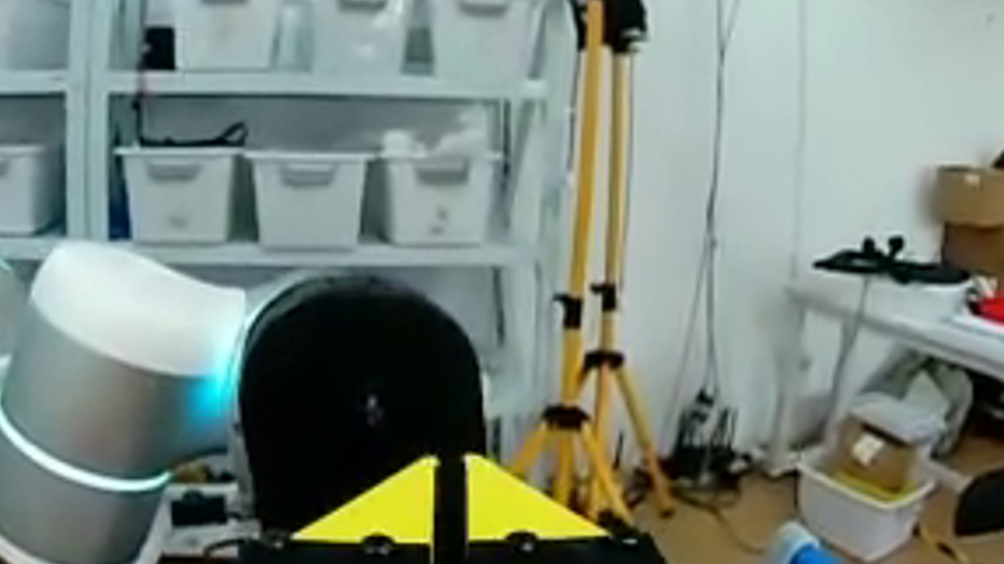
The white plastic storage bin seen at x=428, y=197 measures 0.266 metres across.
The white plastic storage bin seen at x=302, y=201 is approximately 0.248 metres in width.
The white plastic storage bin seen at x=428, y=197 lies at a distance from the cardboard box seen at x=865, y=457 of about 1.553 metres.
